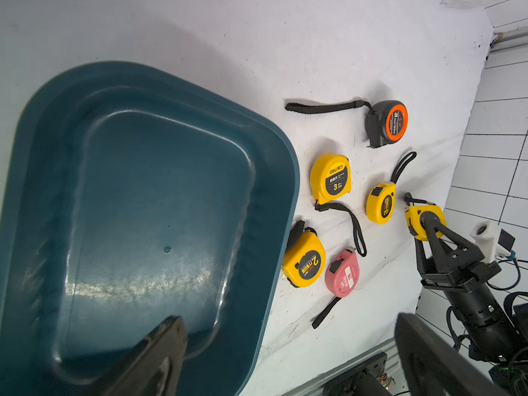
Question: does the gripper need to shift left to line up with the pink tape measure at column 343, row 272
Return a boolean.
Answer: false

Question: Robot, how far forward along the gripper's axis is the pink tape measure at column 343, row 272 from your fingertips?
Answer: Roughly 8 in ahead of the tips.

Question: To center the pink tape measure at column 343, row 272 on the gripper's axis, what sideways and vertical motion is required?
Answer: Shift 4 in right and 6 in down.

